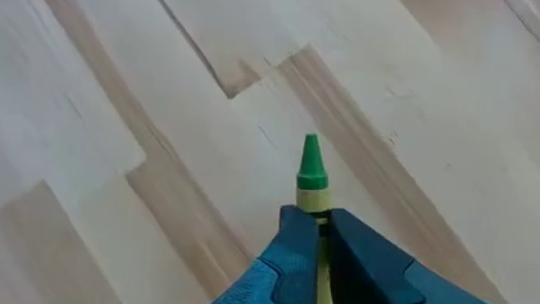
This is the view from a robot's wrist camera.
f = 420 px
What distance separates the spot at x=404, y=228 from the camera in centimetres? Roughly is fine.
17

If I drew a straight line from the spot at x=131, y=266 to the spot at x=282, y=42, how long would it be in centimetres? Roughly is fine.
12

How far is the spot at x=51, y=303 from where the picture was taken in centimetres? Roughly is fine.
18

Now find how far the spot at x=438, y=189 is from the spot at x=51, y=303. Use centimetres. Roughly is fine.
17

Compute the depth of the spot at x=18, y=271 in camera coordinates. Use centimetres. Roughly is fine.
18

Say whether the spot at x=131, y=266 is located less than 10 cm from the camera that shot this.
No

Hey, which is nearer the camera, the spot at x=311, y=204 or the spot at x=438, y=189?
spot at x=311, y=204

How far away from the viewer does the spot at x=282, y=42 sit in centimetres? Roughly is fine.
19

